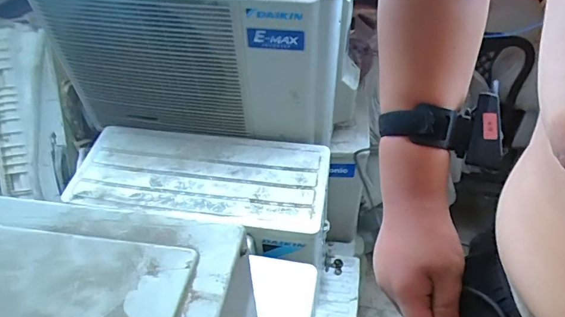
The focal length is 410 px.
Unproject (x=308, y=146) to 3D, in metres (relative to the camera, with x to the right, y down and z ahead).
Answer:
(0.070, -0.032, 1.116)

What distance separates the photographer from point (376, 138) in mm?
1535

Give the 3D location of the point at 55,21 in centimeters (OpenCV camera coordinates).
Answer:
(-53.7, -32.6, 97.9)

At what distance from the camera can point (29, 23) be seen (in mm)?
1354

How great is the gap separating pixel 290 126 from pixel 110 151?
0.495m

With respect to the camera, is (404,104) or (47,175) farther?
(47,175)

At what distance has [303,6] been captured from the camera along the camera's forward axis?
2.763ft

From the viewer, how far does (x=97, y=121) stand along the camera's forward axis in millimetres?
1239

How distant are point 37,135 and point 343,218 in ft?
3.658

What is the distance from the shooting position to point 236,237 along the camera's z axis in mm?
395

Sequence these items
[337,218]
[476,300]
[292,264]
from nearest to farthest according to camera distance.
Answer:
[476,300] < [292,264] < [337,218]

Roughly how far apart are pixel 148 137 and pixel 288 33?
519 mm

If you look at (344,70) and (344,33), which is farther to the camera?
(344,70)

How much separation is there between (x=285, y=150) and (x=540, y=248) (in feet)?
2.838

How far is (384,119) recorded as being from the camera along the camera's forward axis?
1.300 feet

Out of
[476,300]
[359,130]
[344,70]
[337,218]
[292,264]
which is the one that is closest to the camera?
[476,300]

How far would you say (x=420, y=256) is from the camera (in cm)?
36.2

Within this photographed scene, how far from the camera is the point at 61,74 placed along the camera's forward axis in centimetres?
132.4

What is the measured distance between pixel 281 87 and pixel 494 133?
2.281 ft

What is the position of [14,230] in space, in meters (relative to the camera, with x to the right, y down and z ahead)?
(-0.268, 0.072, 0.413)

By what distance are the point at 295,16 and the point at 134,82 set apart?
498 mm

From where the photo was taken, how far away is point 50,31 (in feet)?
3.346

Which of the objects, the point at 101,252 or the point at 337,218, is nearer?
the point at 101,252
